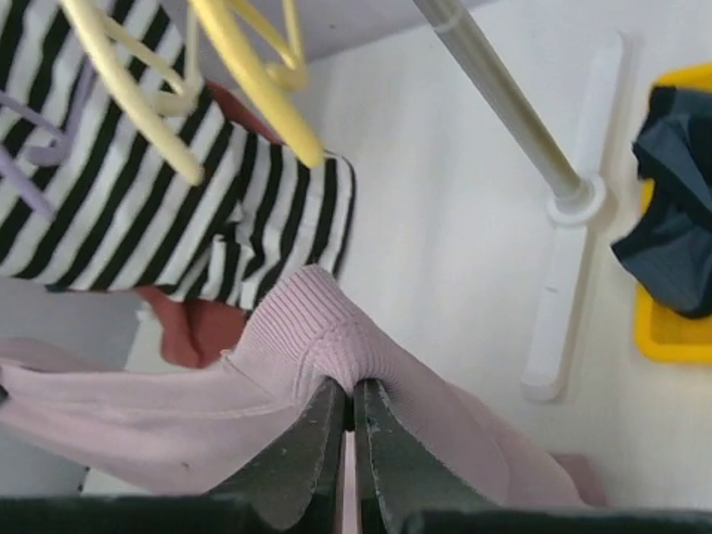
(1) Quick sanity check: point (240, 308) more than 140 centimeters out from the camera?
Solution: No.
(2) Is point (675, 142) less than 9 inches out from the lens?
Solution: No.
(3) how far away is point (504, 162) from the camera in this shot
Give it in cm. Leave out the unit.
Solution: 61.9
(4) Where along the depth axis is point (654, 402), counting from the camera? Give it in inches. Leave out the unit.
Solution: 17.2
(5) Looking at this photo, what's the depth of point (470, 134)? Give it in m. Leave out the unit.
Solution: 0.664
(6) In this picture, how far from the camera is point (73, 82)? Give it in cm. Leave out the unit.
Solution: 59.3
